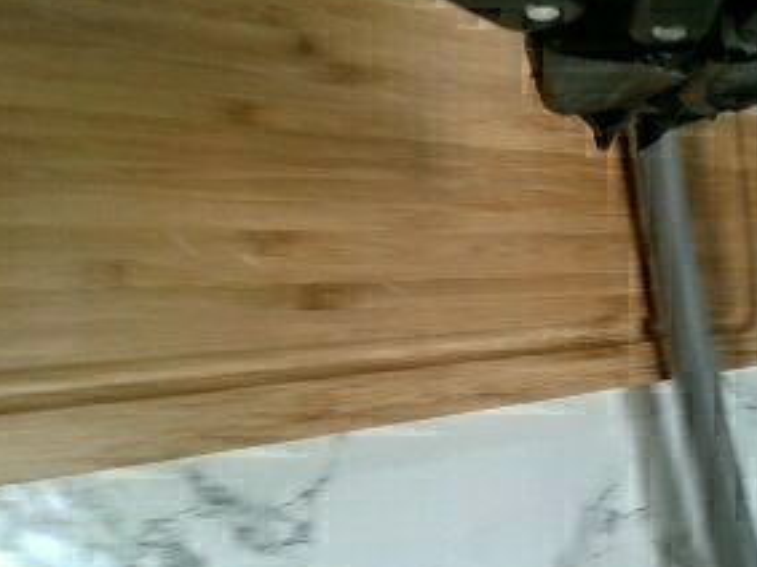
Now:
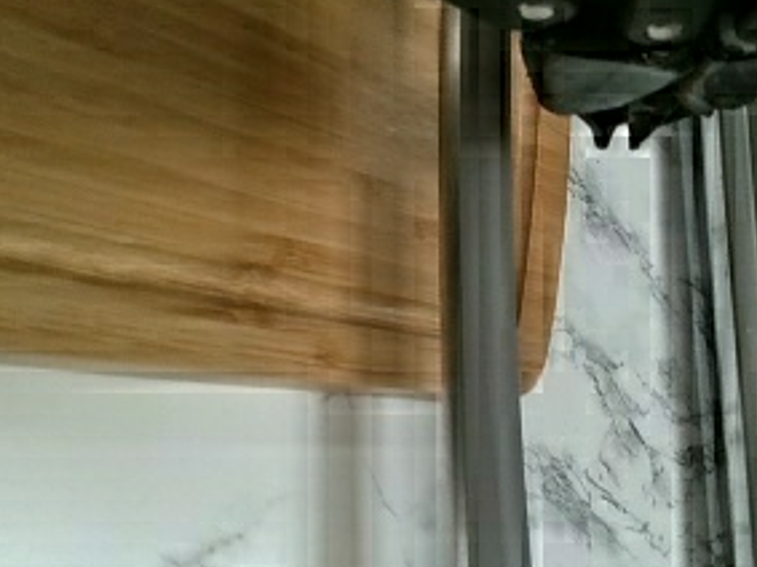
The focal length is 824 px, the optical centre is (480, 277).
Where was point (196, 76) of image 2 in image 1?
[552, 202]
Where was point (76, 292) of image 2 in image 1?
[527, 360]
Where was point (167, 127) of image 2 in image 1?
[545, 241]
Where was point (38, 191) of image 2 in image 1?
[499, 305]
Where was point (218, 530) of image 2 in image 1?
[600, 483]
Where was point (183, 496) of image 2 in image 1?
[579, 465]
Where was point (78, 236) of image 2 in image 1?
[521, 326]
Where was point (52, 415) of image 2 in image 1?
[509, 430]
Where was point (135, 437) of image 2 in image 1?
[549, 434]
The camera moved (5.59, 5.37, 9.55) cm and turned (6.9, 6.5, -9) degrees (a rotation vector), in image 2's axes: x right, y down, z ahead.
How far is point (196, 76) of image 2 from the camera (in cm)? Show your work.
In image 1: (552, 202)
Lens distortion: small
Corrected for the turn = (552, 202) rotated by (-6.9, -6.5, 9) degrees = (462, 306)
Shift in x = 462 − 196 = 266 px
Pixels from centre = 462 − 480 = -18 px
Depth = (focal length × move right − pixels from centre × move ahead) / shift = (824 × 5.59 − (-18) × 9.55) / 266 = (4606.16 − (-171.9)) / 266 = 4778.06 / 266 = 18.0 cm
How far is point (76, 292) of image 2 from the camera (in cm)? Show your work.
In image 1: (527, 360)
Lens distortion: small
Corrected for the turn = (527, 360) rotated by (-6.9, -6.5, 9) degrees = (412, 461)
Shift in x = 412 − 76 = 336 px
Pixels from centre = 412 − 480 = -68 px
Depth = (focal length × move right − pixels from centre × move ahead) / shift = (824 × 5.59 − (-68) × 9.55) / 336 = (4606.16 − (-649.4)) / 336 = 5255.56 / 336 = 15.6 cm
